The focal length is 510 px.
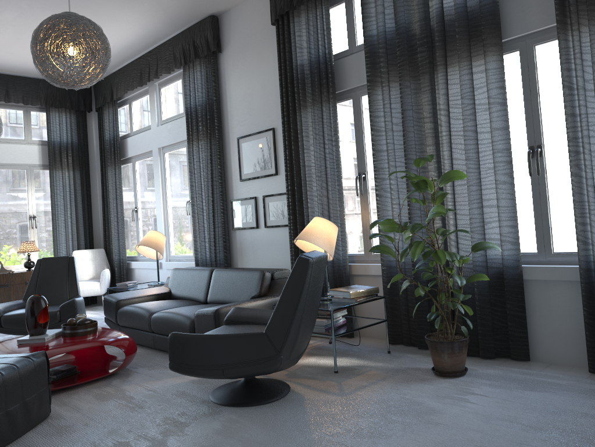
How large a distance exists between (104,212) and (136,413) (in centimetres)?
529

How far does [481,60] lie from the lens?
345cm

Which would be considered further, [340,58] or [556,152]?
[340,58]

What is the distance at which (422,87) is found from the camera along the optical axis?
372 cm

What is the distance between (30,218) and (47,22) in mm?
4612

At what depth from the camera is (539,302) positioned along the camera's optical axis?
10.7 feet

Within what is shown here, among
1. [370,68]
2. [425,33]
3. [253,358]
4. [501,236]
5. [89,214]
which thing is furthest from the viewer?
[89,214]

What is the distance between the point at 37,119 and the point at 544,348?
7.06 metres

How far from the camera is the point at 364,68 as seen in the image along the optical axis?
4228 mm

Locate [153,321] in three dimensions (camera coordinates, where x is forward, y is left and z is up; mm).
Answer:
(4187, 1170, -964)

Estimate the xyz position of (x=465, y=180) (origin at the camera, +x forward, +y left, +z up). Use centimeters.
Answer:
(350, -114, 15)

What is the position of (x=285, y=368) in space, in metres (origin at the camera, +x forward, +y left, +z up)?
(2.81, 0.06, -0.90)

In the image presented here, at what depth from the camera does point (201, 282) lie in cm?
475

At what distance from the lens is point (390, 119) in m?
3.91

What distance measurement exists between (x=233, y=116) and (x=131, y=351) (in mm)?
2765

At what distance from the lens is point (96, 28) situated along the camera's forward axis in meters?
3.47

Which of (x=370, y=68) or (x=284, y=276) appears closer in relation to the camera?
(x=370, y=68)

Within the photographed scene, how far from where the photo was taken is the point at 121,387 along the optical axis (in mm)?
3325

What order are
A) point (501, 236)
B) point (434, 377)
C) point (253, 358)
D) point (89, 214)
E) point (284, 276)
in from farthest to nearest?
point (89, 214), point (284, 276), point (501, 236), point (434, 377), point (253, 358)

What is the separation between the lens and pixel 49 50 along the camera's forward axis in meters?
3.32

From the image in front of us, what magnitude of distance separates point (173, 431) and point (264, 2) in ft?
13.3

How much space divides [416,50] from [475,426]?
258cm

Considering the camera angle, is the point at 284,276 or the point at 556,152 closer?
the point at 556,152
